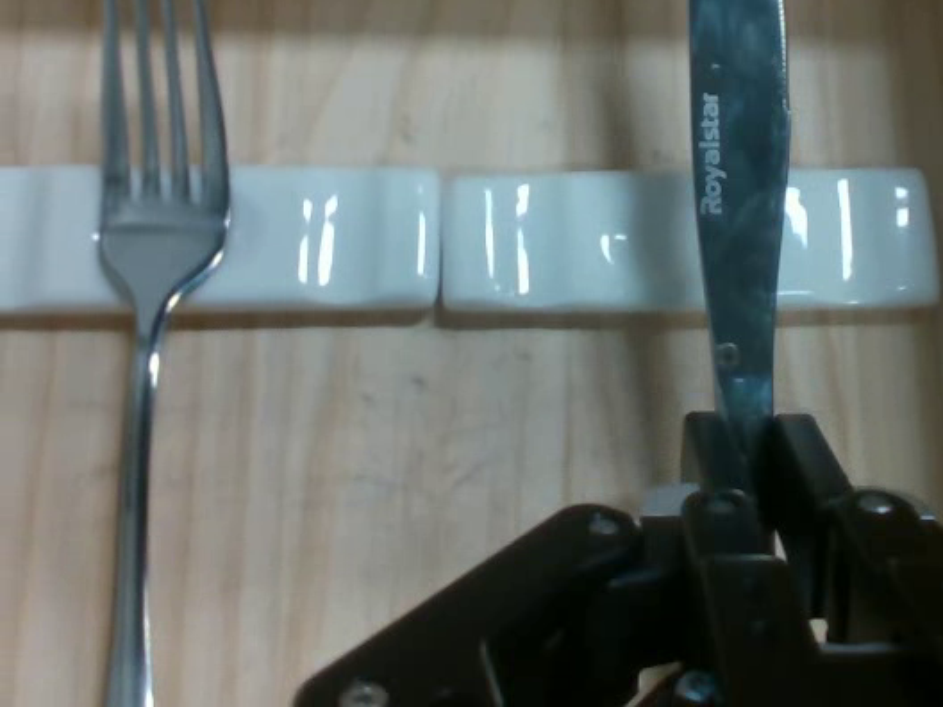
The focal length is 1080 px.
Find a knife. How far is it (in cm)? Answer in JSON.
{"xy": [736, 154], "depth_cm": 18.3}
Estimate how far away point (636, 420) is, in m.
0.246
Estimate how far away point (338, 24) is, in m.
0.268
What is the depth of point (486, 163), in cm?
26.1
